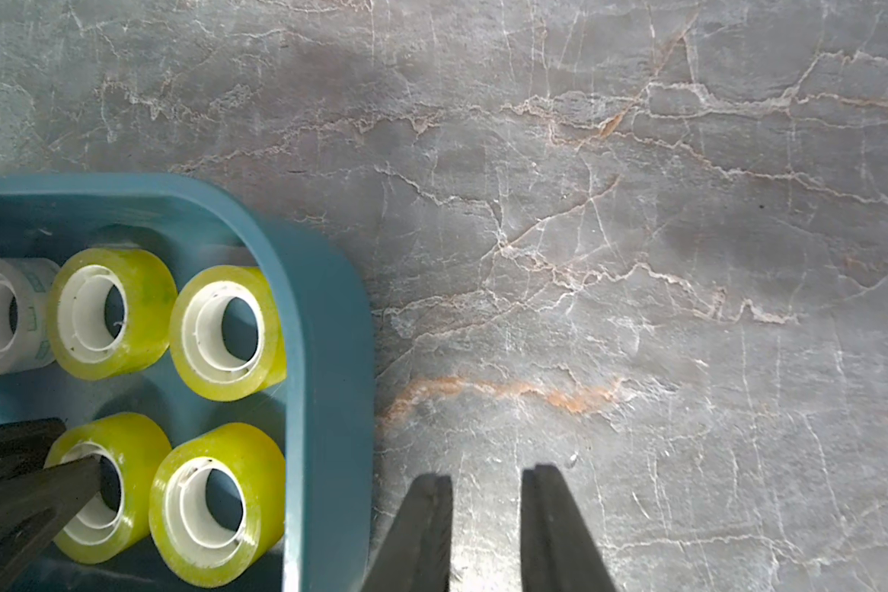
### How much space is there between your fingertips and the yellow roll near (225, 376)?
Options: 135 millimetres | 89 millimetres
135 millimetres

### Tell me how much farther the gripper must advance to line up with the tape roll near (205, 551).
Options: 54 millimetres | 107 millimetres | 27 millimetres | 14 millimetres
54 millimetres

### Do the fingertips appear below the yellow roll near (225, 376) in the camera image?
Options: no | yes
yes

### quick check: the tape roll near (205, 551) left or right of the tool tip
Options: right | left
left

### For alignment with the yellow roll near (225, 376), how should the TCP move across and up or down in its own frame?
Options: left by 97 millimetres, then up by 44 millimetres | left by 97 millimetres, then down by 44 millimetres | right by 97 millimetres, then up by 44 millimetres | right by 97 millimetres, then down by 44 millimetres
left by 97 millimetres, then down by 44 millimetres

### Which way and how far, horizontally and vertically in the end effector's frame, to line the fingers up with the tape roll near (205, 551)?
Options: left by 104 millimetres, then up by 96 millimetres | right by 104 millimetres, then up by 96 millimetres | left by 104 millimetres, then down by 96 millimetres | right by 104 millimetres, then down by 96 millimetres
left by 104 millimetres, then down by 96 millimetres

